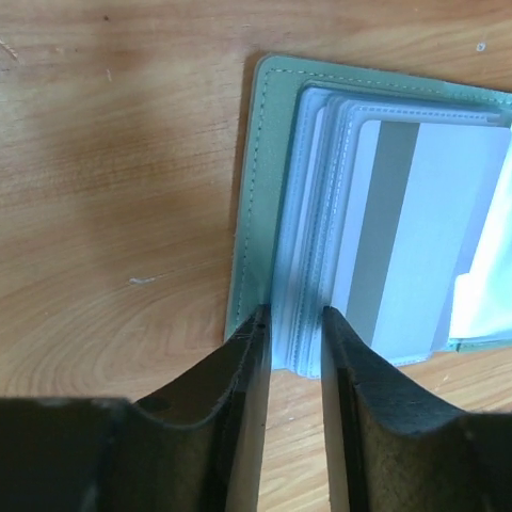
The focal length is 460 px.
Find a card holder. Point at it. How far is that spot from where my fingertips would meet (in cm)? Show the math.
Where the fingertips would meet: pixel (295, 314), depth ≈ 14.9 cm
Card holder: pixel (412, 173), depth ≈ 13.6 cm
Forward = object depth − fingertip depth = 13.6 − 14.9 = -1.3 cm
Right of the fingertips ≈ 3.5 cm
Down from the fingertips ≈ -4.3 cm
Straight-line distance = √(forward² + right² + down²) = √((-1.3)² + 3.5² + (-4.3)²) = 5.7 cm
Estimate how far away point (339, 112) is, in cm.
12.4
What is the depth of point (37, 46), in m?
0.102
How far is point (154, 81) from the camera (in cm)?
11.4
